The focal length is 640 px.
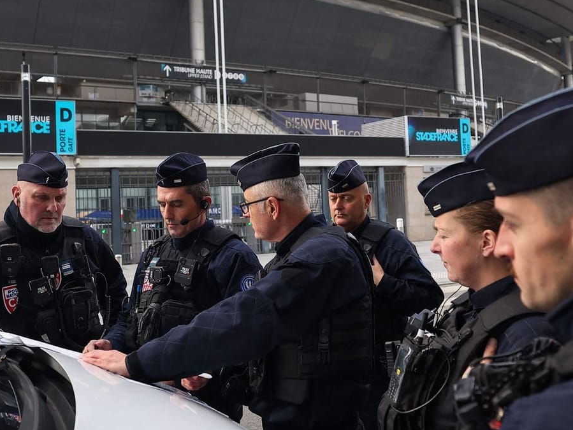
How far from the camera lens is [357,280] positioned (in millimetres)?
2491

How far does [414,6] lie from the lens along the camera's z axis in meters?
30.9

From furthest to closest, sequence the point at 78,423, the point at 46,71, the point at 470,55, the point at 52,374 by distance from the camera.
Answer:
1. the point at 470,55
2. the point at 46,71
3. the point at 52,374
4. the point at 78,423

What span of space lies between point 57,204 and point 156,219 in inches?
488

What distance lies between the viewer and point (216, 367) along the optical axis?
2.09 m

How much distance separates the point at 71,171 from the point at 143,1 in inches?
497

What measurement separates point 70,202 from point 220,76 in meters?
7.66

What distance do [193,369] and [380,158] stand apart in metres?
17.8

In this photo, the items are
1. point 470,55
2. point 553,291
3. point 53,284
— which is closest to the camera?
point 553,291

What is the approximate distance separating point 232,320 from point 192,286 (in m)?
1.00

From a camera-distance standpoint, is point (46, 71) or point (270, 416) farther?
point (46, 71)

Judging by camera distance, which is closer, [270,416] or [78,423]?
[78,423]

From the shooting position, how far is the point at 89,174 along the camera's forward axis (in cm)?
1502

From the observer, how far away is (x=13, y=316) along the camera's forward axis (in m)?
3.39

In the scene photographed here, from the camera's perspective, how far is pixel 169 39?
25.8 meters

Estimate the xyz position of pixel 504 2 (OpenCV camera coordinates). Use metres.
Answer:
(11.84, -11.58, 34.26)

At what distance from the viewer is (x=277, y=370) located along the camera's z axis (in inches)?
99.3

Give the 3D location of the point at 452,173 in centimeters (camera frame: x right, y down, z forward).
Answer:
(63, -16, 241)

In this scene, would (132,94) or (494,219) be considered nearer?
(494,219)

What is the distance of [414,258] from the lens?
3772mm

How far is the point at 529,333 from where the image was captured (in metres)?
1.51

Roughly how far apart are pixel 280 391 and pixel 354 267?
1.84 ft

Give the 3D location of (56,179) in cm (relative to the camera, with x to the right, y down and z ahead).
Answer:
(-125, -19, 343)
